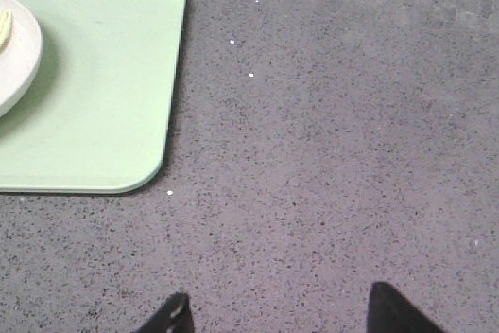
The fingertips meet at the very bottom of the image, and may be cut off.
Input: Before approaching the plate at (5, 73), how far must I move horizontally and vertically to be lined up?
A. 242 millimeters right, then 27 millimeters up
B. 242 millimeters left, then 27 millimeters up
C. 242 millimeters right, then 27 millimeters down
D. 242 millimeters left, then 27 millimeters down
Output: B
Input: Relative to my fingertips, how far to the side is the green tray at (86, 131)?
A. 159 millimeters right
B. 159 millimeters left
Output: B
Input: Does the TCP fall short of the plate at (5, 73) after 200 millimeters along its heading?
A. No
B. Yes
Output: B
Input: What's the approach-axis offset to the green tray at (86, 131) from the fingertips?
A. 276 millimeters
B. 179 millimeters
C. 116 millimeters
Output: A
